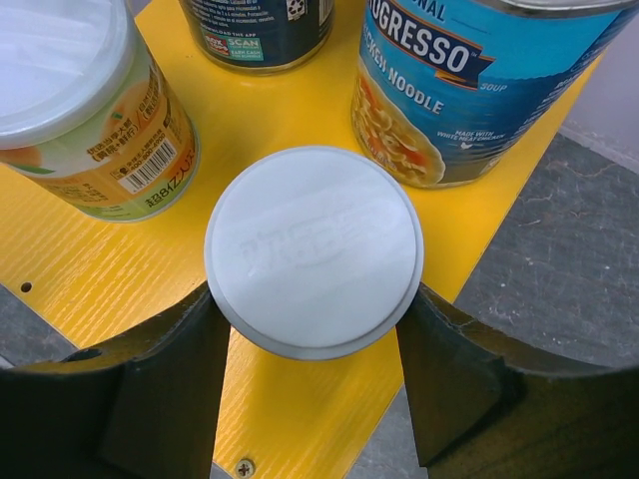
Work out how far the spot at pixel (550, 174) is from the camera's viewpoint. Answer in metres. approx. 0.576 m
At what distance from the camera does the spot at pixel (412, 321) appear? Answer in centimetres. approx. 12.0 cm
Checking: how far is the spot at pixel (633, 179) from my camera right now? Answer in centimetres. approx. 57.4 cm
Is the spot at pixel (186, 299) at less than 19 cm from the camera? yes
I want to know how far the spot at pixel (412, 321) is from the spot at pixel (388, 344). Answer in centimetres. approx. 6.2 cm
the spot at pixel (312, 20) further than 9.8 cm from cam yes
